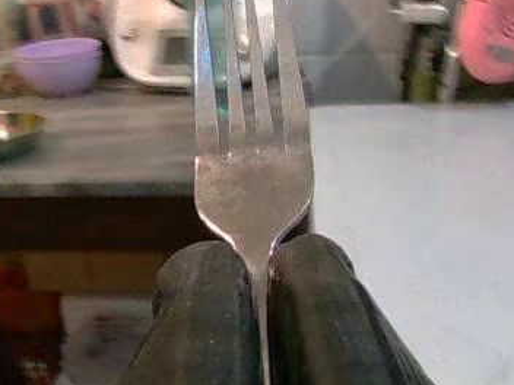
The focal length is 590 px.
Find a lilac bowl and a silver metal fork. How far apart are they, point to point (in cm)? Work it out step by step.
Lilac bowl: at (62, 67), depth ≈ 93.8 cm
Silver metal fork: at (253, 169), depth ≈ 11.8 cm
Gap in the image plane ≈ 37.0 cm
Depth gap = 93.8 − 11.8 = 82.0 cm
Total distance = √(gap in the image plane² + depth gap²) = √(37.0² + 82.0²) = 90.0 cm
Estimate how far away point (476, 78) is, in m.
0.79
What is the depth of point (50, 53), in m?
1.01
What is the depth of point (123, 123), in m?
0.81
